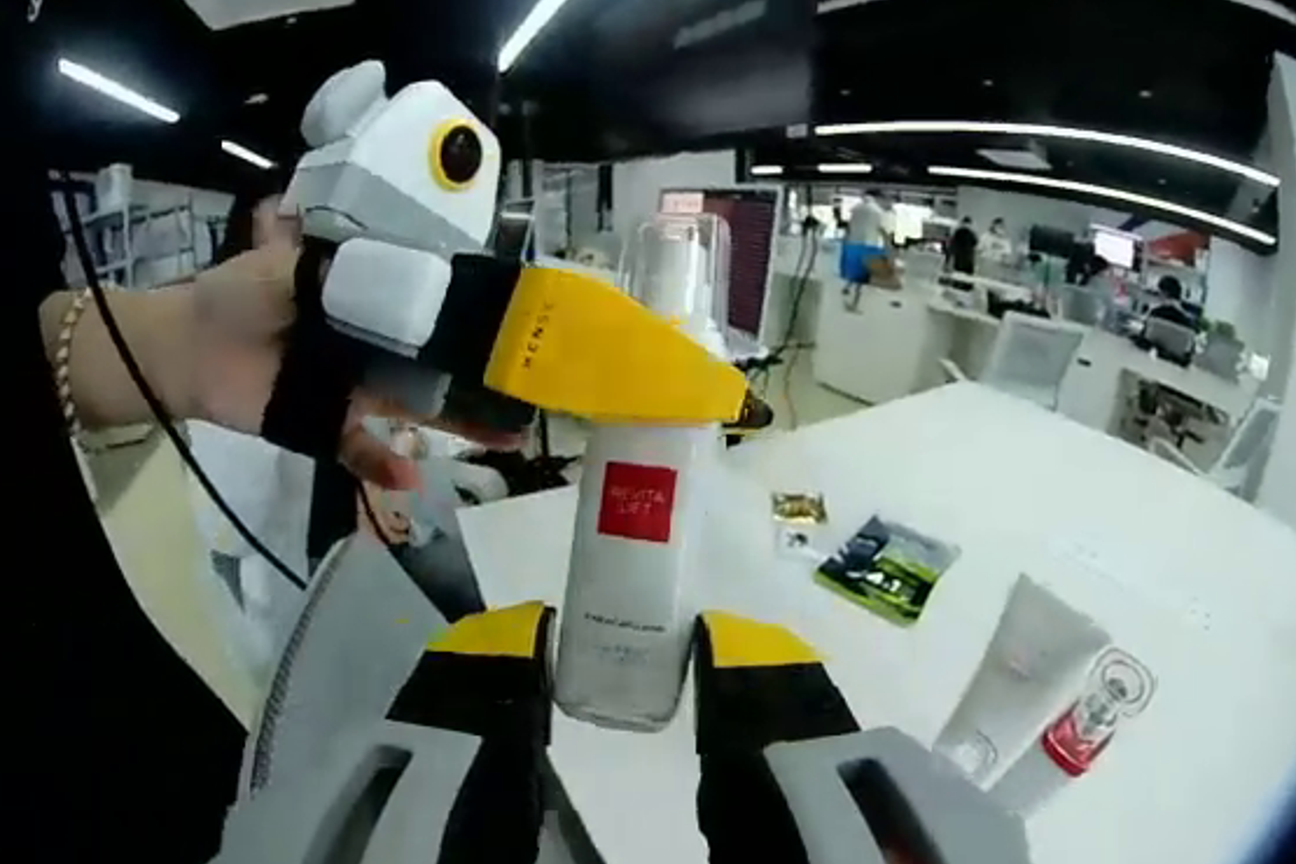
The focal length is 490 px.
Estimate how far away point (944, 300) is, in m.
2.383
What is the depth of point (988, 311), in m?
2.173
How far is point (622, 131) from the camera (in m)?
0.867
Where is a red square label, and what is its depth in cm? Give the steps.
Pixel: (633, 491)
Edges: (632, 538), (642, 464)
Apparent size = √((642 − 632)² + (538 − 464)²) = 75 px
Actual size ≈ 1.5 cm
Depth = focal length × actual size / apparent size = 490 × 1.5 / 75 = 9.8 cm
